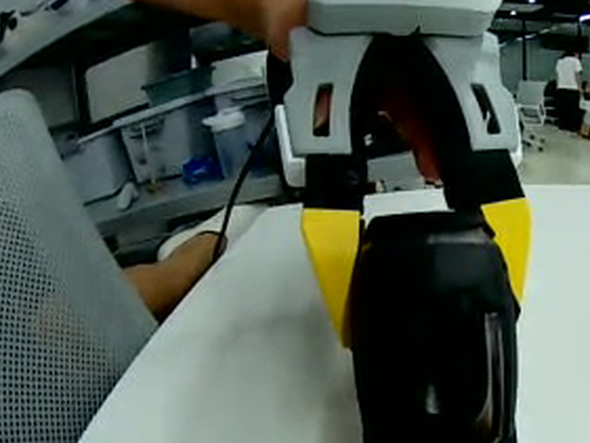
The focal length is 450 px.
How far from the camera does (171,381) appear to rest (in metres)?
0.227

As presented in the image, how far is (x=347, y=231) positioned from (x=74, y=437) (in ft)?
0.639

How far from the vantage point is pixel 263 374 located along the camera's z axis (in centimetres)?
21.5

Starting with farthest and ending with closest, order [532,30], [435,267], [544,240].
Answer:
[532,30]
[544,240]
[435,267]

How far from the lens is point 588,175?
3.163 meters

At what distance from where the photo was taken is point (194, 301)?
321 millimetres

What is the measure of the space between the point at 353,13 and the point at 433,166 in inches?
3.02

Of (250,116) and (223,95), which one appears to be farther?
(223,95)

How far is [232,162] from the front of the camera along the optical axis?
1138 millimetres

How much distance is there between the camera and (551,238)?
31.0cm

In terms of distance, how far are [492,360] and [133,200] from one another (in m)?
1.309

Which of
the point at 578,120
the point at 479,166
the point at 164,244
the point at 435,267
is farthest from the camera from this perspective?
the point at 578,120

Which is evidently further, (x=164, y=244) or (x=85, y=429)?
(x=164, y=244)

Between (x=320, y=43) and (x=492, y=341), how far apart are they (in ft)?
0.451

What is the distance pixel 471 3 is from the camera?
0.480ft

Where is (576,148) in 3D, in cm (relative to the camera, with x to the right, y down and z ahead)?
(290.7, -94.5, 407.6)

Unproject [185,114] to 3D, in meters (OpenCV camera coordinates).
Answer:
(-0.348, -0.331, 1.315)

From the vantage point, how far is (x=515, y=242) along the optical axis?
14.8 cm

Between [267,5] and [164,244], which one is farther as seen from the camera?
[164,244]

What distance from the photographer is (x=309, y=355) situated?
0.727 ft

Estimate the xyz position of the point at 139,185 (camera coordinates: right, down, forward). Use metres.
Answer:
(-0.516, -0.136, 1.403)

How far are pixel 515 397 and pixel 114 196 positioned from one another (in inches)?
59.49

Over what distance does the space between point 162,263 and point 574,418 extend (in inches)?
33.46
